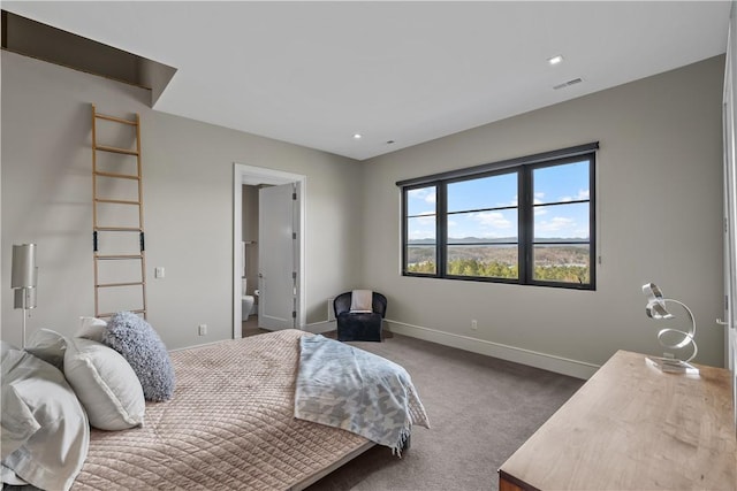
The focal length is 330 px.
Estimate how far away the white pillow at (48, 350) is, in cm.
162.3
